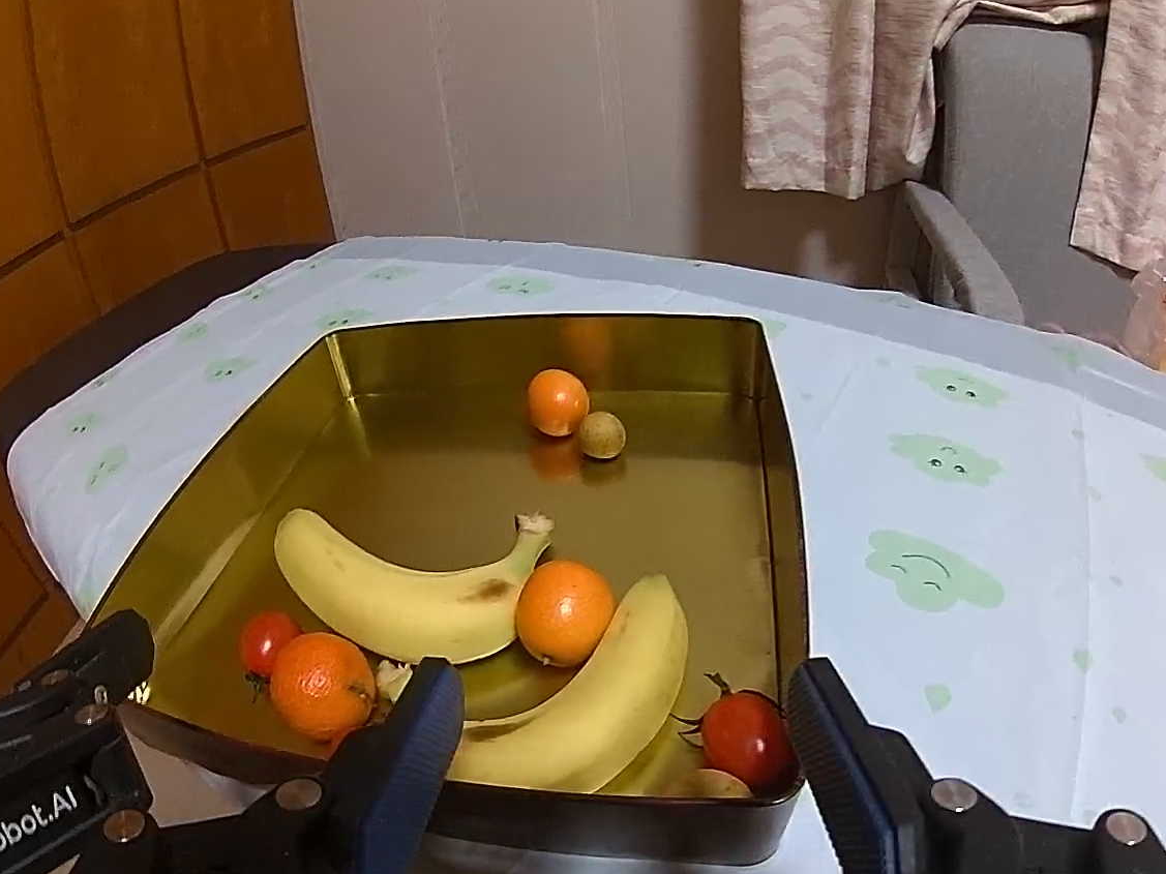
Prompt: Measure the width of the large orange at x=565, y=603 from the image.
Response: Approximately 0.033 metres.

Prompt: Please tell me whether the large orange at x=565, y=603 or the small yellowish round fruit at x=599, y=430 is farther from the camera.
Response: The small yellowish round fruit, I'd say.

